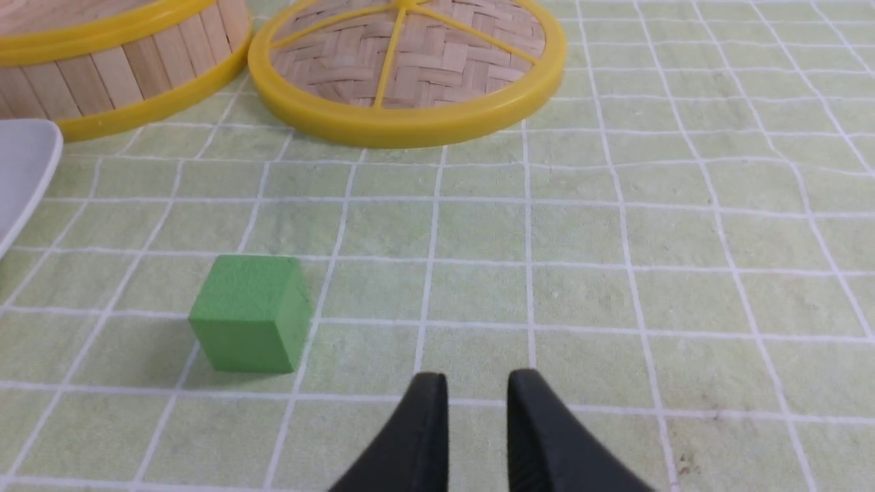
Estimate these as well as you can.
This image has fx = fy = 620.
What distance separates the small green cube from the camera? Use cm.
about 23.6 cm
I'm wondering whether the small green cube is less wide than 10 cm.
yes
